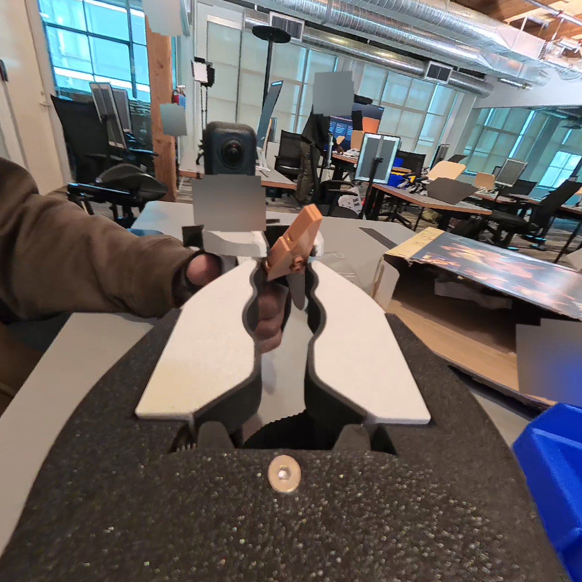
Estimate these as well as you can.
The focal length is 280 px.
camera to the grey table at pixel (x=351, y=233) distance pls
Answer: 0.71 m
dist the grey table at pixel (x=351, y=233) to the torn cardboard box at pixel (x=471, y=294)?
Answer: 0.32 m
How do the spot at (x=93, y=154) and the torn cardboard box at pixel (x=471, y=294) compare, which is closer to the camera?
Answer: the torn cardboard box at pixel (x=471, y=294)
which is deeper the spot at (x=9, y=297) or the spot at (x=167, y=167)
Answer: the spot at (x=167, y=167)
Find the depth of the spot at (x=15, y=131).
Answer: 2.37 m
Estimate the distance from the camera to the spot at (x=465, y=15).
Answer: 4.01 m
What depth would a depth sensor at the camera report for the spot at (x=524, y=4)?
Answer: 3.92 m
